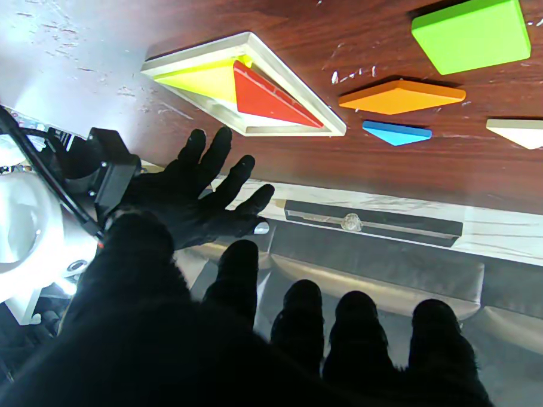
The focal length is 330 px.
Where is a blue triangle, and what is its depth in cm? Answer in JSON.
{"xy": [399, 135], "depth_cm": 31.4}
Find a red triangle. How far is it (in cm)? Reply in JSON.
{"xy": [264, 100], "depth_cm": 28.7}
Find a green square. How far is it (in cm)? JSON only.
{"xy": [471, 36], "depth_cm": 17.3}
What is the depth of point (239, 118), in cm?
37.2
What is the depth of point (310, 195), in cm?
69.3
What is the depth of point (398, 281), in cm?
60.6
